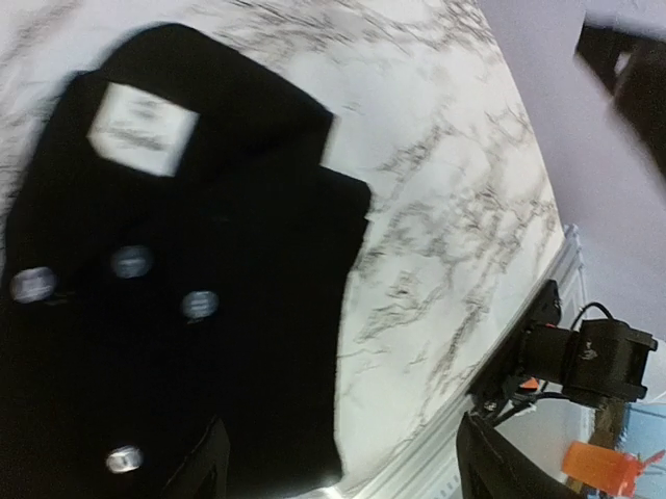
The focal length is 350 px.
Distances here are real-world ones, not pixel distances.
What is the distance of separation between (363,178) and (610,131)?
1.126 ft

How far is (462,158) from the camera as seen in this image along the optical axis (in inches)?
11.59

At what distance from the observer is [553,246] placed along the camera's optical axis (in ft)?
1.291

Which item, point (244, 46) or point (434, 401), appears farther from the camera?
point (434, 401)

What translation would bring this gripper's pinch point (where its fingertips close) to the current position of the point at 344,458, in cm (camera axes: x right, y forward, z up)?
(0.3, 14.8, -10.3)

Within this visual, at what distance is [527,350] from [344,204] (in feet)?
0.874

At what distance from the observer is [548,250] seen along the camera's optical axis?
0.387 metres

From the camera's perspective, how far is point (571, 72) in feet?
1.047

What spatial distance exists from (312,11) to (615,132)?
37.5cm

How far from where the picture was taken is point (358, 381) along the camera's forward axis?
244 millimetres

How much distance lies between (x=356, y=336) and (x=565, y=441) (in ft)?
1.842

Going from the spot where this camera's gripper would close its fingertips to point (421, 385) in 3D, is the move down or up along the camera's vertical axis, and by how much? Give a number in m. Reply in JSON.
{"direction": "down", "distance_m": 0.055}

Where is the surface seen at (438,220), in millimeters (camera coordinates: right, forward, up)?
(81, 279, 29)

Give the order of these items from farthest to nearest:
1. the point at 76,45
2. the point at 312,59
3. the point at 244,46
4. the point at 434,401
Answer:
the point at 434,401 > the point at 312,59 > the point at 244,46 > the point at 76,45

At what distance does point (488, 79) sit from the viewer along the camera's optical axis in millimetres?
318

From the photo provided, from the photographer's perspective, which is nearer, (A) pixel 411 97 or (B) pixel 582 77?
(A) pixel 411 97

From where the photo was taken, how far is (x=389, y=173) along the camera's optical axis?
0.252 metres

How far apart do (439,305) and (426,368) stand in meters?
0.055

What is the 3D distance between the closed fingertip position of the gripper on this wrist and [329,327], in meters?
0.127

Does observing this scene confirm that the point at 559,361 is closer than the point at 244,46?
No

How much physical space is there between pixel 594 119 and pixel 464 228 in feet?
0.828

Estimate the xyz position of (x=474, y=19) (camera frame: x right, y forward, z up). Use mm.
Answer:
(151, 312, 266)

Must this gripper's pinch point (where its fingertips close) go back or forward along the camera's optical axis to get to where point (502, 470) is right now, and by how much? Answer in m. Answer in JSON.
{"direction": "back", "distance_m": 0.031}

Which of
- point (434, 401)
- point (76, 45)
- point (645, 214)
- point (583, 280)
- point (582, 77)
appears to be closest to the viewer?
point (76, 45)

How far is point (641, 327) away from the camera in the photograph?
42.1cm

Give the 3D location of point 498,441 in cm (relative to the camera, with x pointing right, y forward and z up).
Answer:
(3.9, 7.2, -4.5)

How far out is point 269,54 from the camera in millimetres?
201
